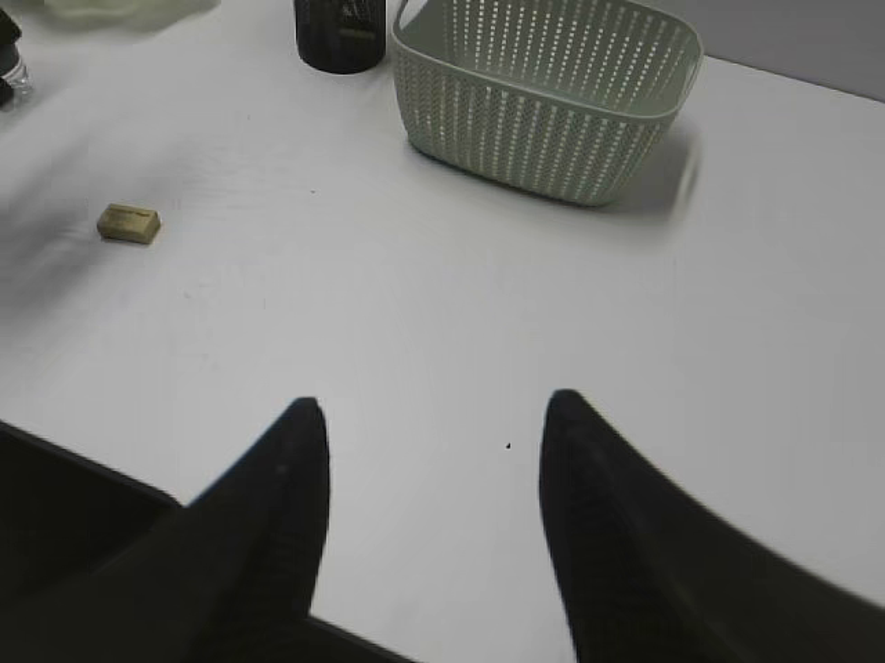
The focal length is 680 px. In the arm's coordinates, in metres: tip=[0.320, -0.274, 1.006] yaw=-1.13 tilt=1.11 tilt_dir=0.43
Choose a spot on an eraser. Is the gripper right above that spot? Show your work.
Eraser: at (129, 223)
Spot straight below the gripper: below the image
Offset right in the image: about -0.188 m
Offset up in the image: about 0.267 m
Image right, in the arm's axes = (cos(yaw), sin(yaw)) = (cos(-1.13), sin(-1.13)) = (0.427, -0.904)
Image up, in the arm's axes = (-sin(yaw), cos(yaw)) = (0.904, 0.427)
Move = offset right * image right + offset up * image up = -0.188 * (0.427, -0.904) + 0.267 * (0.904, 0.427) = (0.161, 0.284) m
Target = tip + move = (0.320, -0.274) + (0.161, 0.284) = (0.481, 0.010) m
Distance to move = sqrt(0.161^2 + 0.284^2) = 0.326 m
Lined up (within 0.02 m)? 0.326 >= 0.02, so no
